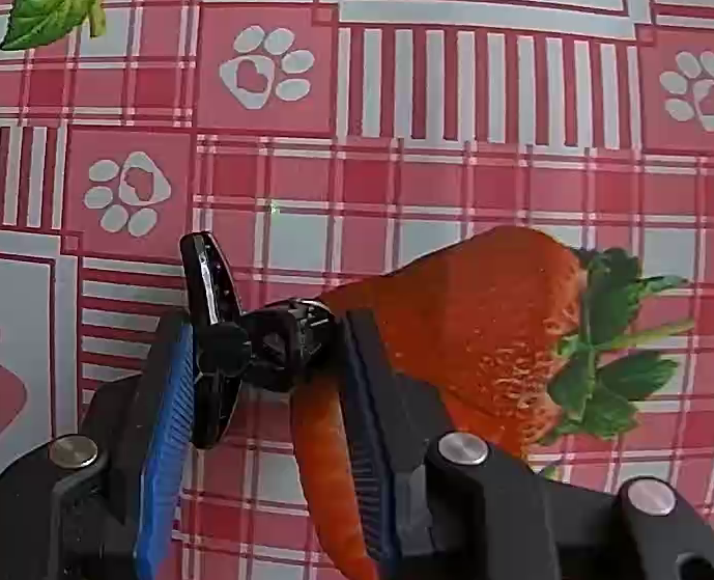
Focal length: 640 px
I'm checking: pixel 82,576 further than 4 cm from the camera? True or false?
true
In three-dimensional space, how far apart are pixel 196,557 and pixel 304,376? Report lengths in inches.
Roughly 2.1 in.
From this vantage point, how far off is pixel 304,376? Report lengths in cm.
Depth: 12.2 cm.
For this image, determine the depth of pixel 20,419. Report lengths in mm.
It's 135 mm away.
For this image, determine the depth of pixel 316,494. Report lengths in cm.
I'd say 13.3 cm.
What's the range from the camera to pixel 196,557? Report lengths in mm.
Close to 136 mm.
